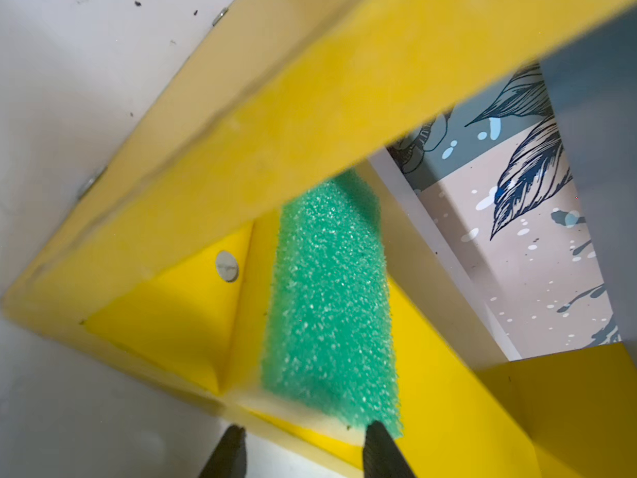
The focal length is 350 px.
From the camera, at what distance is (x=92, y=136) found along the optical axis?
103 mm

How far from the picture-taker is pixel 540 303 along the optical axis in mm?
623

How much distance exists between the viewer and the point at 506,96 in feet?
1.273

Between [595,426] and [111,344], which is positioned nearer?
[111,344]

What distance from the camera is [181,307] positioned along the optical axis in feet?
0.313

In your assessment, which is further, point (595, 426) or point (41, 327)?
point (595, 426)

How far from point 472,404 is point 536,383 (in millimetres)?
223

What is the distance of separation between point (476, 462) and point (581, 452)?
229 mm

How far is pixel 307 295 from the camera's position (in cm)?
11.1

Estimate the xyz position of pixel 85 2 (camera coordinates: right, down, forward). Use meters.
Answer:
(-0.081, -0.077, 0.117)

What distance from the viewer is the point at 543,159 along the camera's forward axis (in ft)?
1.441

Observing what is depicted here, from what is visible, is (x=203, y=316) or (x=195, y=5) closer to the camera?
(x=203, y=316)

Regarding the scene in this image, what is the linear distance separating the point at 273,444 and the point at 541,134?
442 millimetres

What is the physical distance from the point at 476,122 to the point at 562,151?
11.6 centimetres

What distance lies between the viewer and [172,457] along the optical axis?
91 millimetres

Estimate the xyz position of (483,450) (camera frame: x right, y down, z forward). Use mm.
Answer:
(122, 147, 264)

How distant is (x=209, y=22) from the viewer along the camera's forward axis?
0.179m

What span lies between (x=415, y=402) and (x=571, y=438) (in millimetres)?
317

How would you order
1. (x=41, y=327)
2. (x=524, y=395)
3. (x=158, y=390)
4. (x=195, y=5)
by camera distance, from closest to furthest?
(x=41, y=327)
(x=158, y=390)
(x=195, y=5)
(x=524, y=395)

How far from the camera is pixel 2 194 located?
0.079 meters

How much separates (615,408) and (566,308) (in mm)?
278

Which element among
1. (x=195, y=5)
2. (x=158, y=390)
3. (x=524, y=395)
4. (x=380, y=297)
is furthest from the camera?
(x=524, y=395)

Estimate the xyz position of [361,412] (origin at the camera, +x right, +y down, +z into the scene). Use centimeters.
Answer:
(1.3, 5.2, 11.2)
